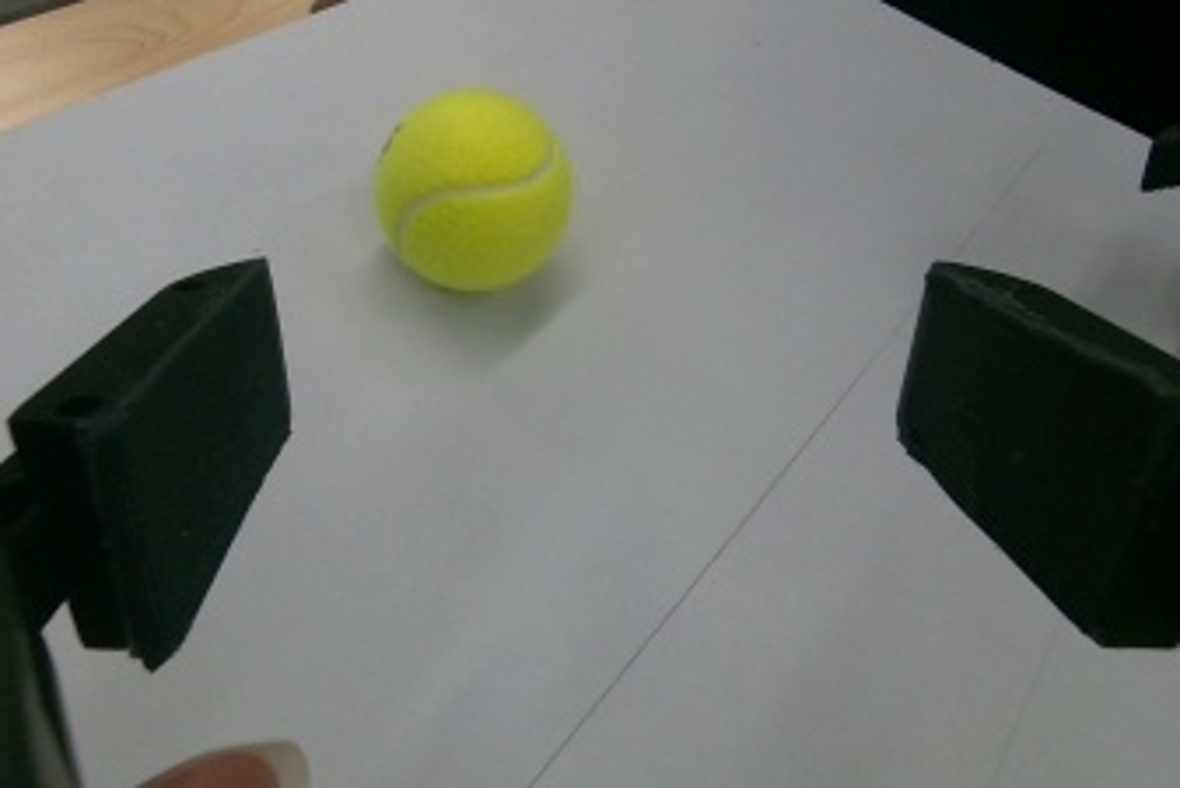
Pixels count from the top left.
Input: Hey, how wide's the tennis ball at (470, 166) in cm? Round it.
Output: 6 cm
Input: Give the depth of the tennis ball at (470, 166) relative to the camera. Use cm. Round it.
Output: 23 cm
